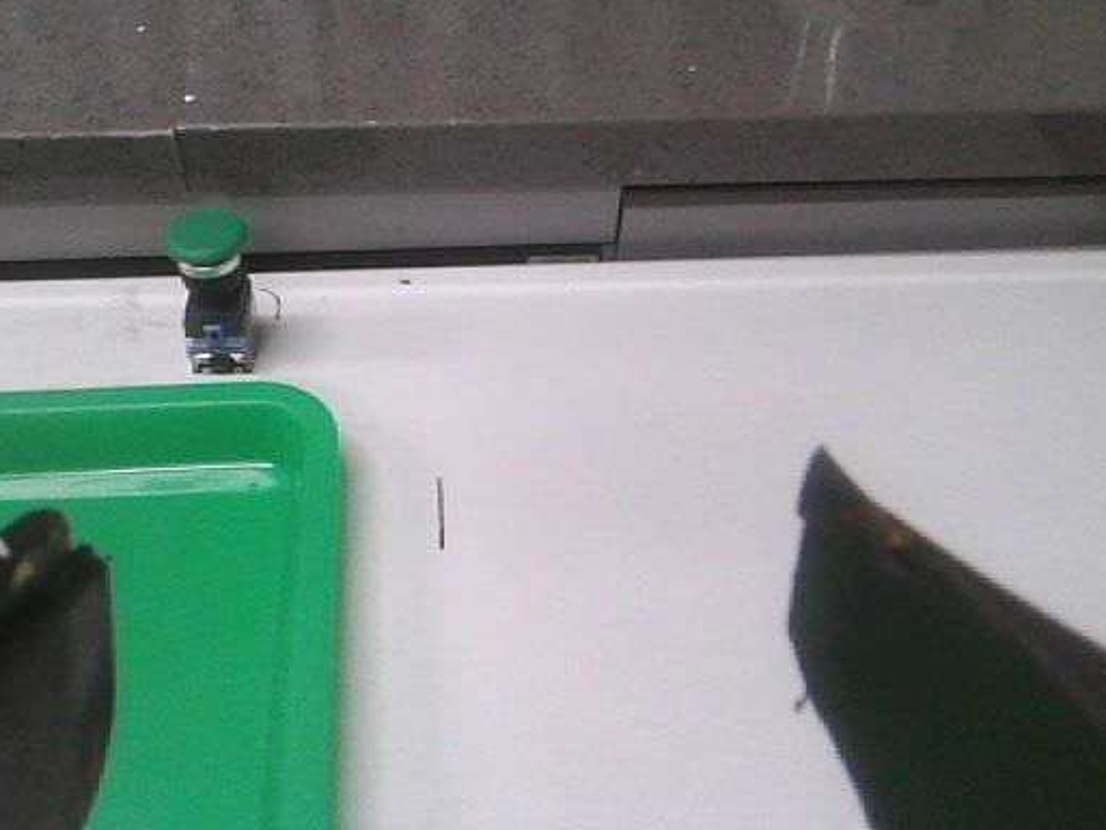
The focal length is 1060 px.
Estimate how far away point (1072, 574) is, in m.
0.42
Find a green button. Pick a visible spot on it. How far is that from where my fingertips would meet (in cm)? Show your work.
Where the fingertips would meet: pixel (447, 579), depth ≈ 11.7 cm
Green button: pixel (208, 236), depth ≈ 48.2 cm
Ahead = object depth - fingertip depth = 48.2 - 11.7 = 36.5 cm
Right of the fingertips ≈ -9.9 cm
Down from the fingertips ≈ -5.5 cm
Distance = sqrt(ahead^2 + right^2 + down^2) = sqrt(36.5^2 + (-9.9)^2 + (-5.5)^2) = 38.2 cm
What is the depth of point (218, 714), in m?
0.38
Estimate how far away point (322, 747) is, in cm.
34.6
